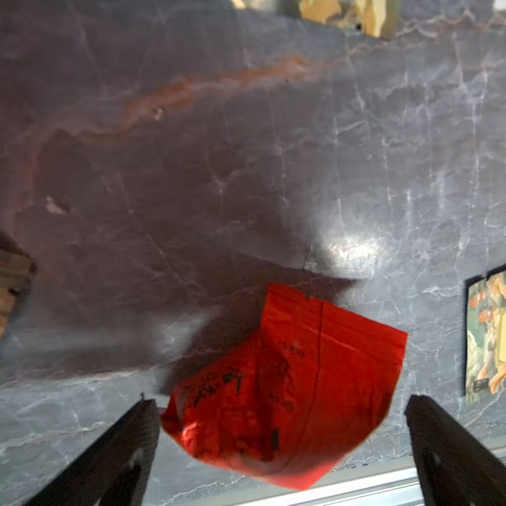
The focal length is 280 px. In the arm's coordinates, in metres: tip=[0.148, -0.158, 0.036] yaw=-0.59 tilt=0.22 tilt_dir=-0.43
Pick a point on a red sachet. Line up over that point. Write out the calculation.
Red sachet: pixel (271, 415)
Where the gripper would land: (284, 412)
Gap right in the image: about -0.006 m
Gap up in the image: about 0.012 m
Image right, in the arm's axes = (cos(yaw), sin(yaw)) = (cos(-0.59), sin(-0.59)) = (0.831, -0.556)
Image up, in the arm's axes = (-sin(yaw), cos(yaw)) = (0.556, 0.831)
Move = gap right * image right + gap up * image up = -0.006 * (0.831, -0.556) + 0.012 * (0.556, 0.831) = (0.002, 0.013) m
New position = tip + move = (0.148, -0.158) + (0.002, 0.013) = (0.150, -0.145) m
Distance to move = sqrt(0.002^2 + 0.013^2) = 0.013 m
Lined up already (within 0.02 m)? 0.013 < 0.02, so yes
